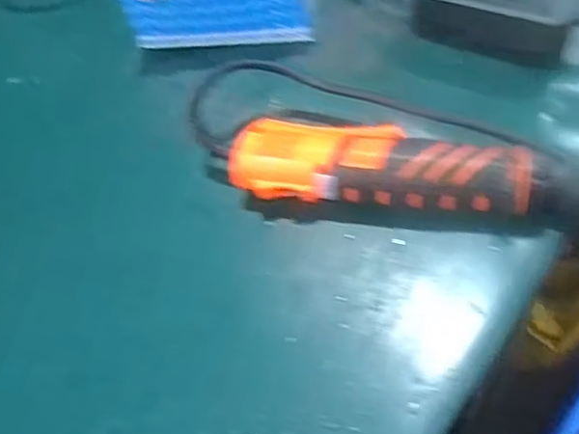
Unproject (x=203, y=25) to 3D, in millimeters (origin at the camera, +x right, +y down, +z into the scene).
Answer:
(-62, -141, 454)

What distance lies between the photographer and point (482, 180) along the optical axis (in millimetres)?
336

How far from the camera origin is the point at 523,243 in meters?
0.344

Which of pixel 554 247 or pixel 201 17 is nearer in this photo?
pixel 554 247

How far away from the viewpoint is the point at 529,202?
0.330 meters

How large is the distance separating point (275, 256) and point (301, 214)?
0.102 ft

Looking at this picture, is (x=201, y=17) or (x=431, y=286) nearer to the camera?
(x=431, y=286)

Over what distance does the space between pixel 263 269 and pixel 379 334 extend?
0.280ft

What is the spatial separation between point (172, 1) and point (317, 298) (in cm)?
23.1

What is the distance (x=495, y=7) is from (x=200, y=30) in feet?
0.710

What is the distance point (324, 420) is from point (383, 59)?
0.252m

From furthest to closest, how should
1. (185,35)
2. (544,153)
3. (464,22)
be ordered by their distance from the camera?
(185,35)
(464,22)
(544,153)

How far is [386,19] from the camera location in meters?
0.460

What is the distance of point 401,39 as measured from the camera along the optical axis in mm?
446

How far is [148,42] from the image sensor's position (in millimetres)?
469

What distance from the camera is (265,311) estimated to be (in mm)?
380

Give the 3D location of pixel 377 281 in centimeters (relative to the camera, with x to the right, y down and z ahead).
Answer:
(5.5, 3.9, 37.6)

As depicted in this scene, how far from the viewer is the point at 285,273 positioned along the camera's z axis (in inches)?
15.32

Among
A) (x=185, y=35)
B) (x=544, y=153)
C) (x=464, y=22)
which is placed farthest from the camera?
(x=185, y=35)

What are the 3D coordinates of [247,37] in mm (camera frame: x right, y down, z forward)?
(-31, -136, 461)

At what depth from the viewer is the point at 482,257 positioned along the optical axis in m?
0.354

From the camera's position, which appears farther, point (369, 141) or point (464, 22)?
point (464, 22)

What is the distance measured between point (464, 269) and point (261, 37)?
231 mm
